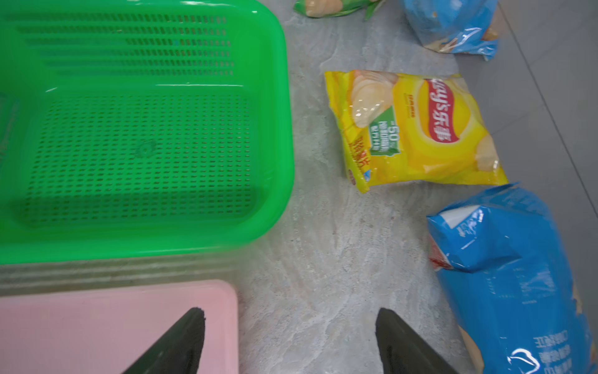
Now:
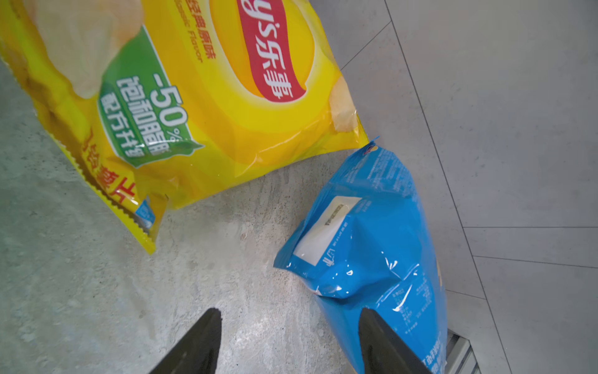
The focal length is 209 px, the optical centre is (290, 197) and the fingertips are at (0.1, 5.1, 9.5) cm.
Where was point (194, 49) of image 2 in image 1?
[407, 113]
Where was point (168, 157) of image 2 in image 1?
[384, 154]
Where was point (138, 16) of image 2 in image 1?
[391, 100]
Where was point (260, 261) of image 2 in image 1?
[400, 238]
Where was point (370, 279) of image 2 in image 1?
[494, 255]
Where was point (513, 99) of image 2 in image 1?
out of view
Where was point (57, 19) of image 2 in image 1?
[361, 101]
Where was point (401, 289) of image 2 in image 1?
[522, 266]
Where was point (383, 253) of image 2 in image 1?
[508, 238]
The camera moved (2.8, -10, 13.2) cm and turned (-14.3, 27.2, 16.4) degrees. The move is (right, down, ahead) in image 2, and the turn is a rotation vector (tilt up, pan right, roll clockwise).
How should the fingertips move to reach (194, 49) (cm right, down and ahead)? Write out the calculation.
Same point in image 1: (407, 113)
Lens distortion: small
Without the rotation = (407, 113) rotated by (14.3, -27.2, -16.4) degrees = (271, 41)
Shift in x = 271 − 194 = 77 px
Pixels from centre = 271 − 290 = -19 px
Depth = (focal length × move right − pixels from centre × move ahead) ÷ shift = (209 × 2.8 − (-19) × 13.2) ÷ 77 = (585.2 − (-250.8)) ÷ 77 = 836 ÷ 77 = 10.9 cm
Right of the camera ≈ -5.0 cm
Down from the camera ≈ -7.2 cm
From the fingertips = (right, down, depth) − fingertips = (-5.0, -7.2, 10.9) − (0.1, 5.1, 9.5) = (-5.1, -12.3, 1.4) cm
Is that point where the fingertips would close? no
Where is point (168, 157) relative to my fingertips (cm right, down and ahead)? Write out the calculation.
Same point in image 1: (384, 154)
Lens distortion: small
Without the rotation = (384, 154) rotated by (14.3, -27.2, -16.4) degrees = (260, 89)
Shift in x = 260 − 168 = 92 px
Pixels from centre = 260 − 290 = -30 px
Depth = (focal length × move right − pixels from centre × move ahead) ÷ shift = (209 × 2.8 − (-30) × 13.2) ÷ 92 = (585.2 − (-396)) ÷ 92 = 981.2 ÷ 92 = 10.7 cm
Right of the camera ≈ -6.2 cm
Down from the camera ≈ -1.9 cm
From the fingertips = (right, down, depth) − fingertips = (-6.2, -1.9, 10.7) − (0.1, 5.1, 9.5) = (-6.3, -7.0, 1.2) cm
Is that point where the fingertips would close? no
